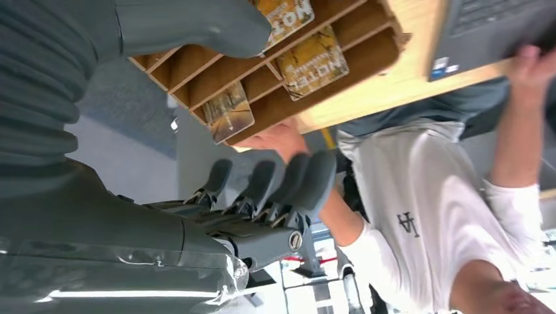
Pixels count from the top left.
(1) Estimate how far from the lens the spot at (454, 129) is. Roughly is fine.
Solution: The depth is 80 cm.
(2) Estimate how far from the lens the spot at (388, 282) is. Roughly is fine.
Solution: The depth is 67 cm.
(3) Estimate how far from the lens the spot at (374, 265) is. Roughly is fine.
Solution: The depth is 67 cm.
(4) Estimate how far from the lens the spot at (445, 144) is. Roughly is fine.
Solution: The depth is 76 cm.
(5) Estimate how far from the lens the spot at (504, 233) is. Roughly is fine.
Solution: The depth is 64 cm.
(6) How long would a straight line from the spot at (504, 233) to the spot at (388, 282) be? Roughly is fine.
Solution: Around 28 cm.
